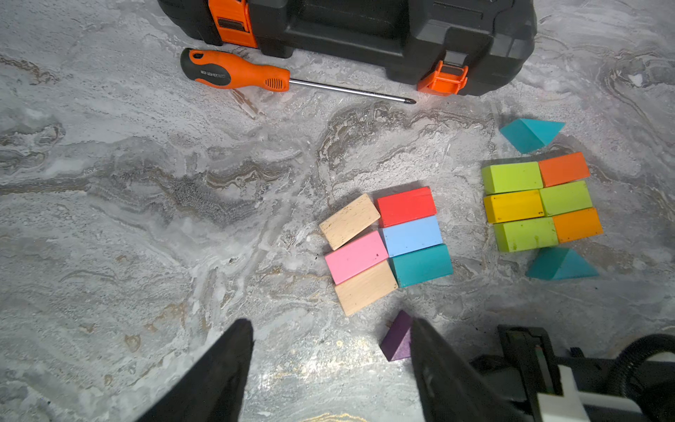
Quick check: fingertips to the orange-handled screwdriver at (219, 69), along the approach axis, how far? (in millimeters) 207 millimeters from the fingertips.
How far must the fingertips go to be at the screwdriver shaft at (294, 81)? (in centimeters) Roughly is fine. My estimate: 25 centimeters.
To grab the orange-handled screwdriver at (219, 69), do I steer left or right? Pretty sure it's left.
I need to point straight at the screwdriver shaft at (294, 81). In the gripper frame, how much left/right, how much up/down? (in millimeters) In the gripper's own frame, pointing the fingers straight at the screwdriver shaft at (294, 81) calls for a shift of 44 millimeters to the left and 79 millimeters up.
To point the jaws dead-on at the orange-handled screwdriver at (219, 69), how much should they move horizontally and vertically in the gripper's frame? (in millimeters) Move 114 millimeters to the left and 90 millimeters up.
